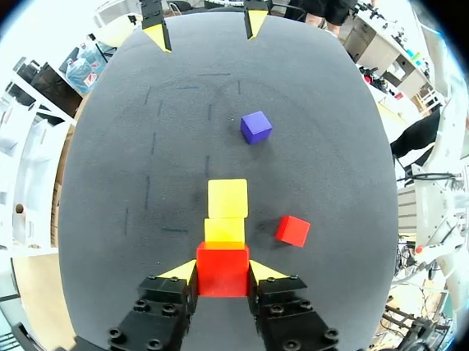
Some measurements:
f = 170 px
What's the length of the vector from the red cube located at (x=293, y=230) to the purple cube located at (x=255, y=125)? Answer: 13.8cm.
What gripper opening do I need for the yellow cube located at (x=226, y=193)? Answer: 3.0cm.
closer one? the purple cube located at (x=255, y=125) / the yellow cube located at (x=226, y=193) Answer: The yellow cube.
